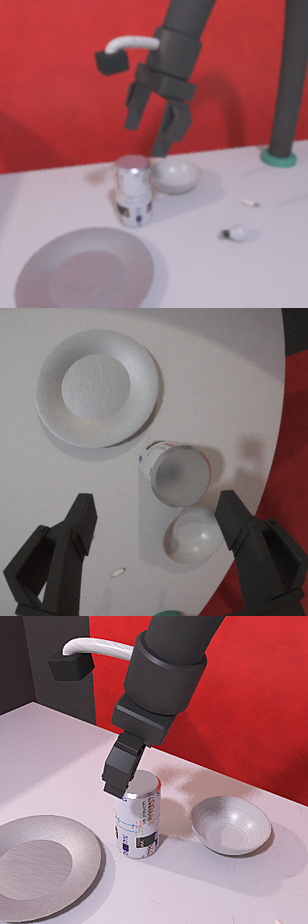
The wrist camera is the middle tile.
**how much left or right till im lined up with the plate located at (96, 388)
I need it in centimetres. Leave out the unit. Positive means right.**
-8

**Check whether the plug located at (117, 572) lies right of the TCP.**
no

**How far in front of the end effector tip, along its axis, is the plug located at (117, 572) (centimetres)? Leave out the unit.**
8

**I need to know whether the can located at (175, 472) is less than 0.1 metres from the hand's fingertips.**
yes

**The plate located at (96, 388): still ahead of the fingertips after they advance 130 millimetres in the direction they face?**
yes

